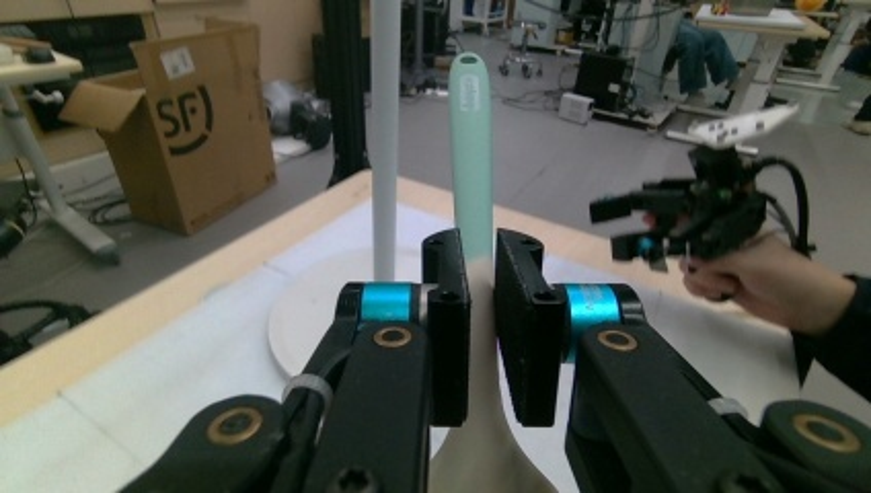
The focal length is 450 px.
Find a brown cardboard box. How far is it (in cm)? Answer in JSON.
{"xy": [177, 111], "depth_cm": 148.1}
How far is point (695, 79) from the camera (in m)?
3.220
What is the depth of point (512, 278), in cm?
9.1
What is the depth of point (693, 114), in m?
3.255
